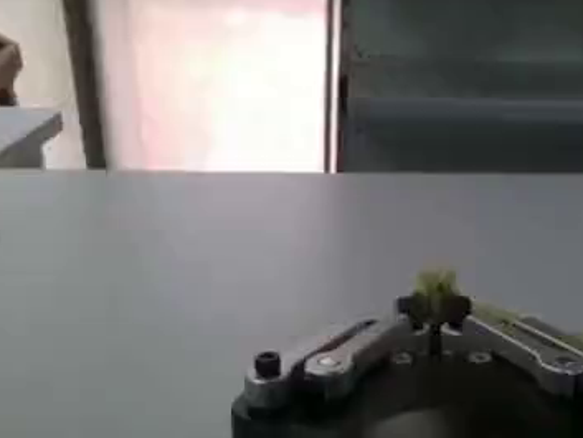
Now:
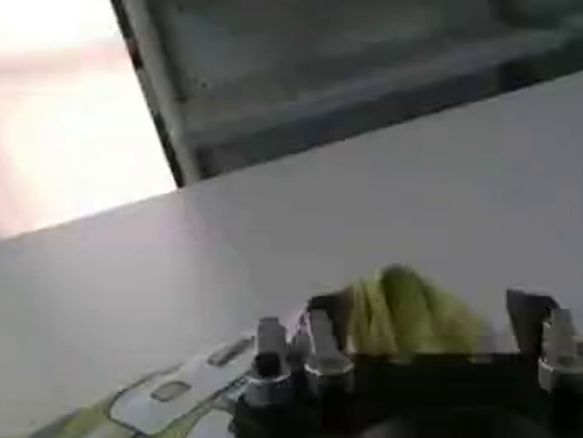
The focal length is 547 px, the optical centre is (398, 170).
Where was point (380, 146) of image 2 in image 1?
out of view
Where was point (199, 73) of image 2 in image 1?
[358, 42]
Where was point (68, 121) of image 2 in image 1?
[213, 49]
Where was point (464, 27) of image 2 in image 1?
out of view
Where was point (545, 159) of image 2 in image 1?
out of view
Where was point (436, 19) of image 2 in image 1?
out of view
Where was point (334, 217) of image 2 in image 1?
out of view
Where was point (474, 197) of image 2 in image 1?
out of view
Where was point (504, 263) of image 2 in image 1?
out of view
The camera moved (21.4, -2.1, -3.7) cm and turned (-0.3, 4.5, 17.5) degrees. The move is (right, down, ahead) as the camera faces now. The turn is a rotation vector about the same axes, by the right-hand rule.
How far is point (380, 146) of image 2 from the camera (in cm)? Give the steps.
Match in image 1: out of view, so can't triangulate
Depth ≈ 58.9 cm
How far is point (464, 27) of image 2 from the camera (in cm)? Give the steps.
Match in image 1: out of view, so can't triangulate
Depth ≈ 154.6 cm
